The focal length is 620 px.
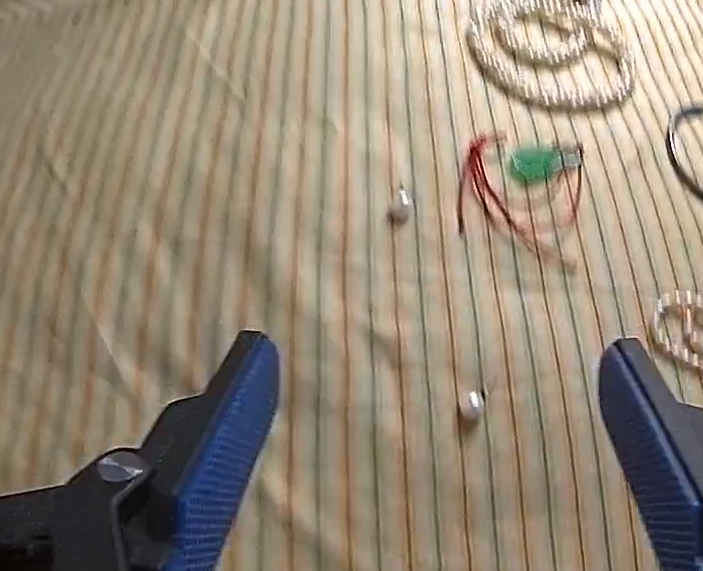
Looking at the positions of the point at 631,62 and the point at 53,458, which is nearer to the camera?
the point at 53,458

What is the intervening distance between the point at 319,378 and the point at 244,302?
0.039 m

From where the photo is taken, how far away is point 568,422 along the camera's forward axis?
0.202m

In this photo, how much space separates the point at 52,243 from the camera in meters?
0.227

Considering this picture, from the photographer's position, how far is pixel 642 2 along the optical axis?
305mm

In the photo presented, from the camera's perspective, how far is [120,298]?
218 mm

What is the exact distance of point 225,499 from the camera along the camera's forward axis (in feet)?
0.295

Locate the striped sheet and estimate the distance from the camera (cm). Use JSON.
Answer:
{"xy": [30, 208], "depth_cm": 23.3}

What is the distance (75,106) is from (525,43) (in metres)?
0.221

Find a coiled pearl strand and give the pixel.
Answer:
(550, 48)

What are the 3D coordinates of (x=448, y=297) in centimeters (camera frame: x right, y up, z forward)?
(3.5, -0.5, 22.4)

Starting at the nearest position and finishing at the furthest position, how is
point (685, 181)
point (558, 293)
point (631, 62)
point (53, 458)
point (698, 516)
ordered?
point (698, 516), point (53, 458), point (558, 293), point (685, 181), point (631, 62)

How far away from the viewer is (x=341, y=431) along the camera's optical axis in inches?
7.95

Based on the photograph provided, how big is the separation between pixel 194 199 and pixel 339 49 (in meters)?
0.104

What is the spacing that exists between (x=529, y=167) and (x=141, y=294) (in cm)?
16.4

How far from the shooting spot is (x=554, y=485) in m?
0.193

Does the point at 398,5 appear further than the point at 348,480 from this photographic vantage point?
Yes

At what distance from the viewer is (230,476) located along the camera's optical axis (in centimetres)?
9.2

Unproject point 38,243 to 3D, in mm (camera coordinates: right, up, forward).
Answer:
(-127, 12, 226)
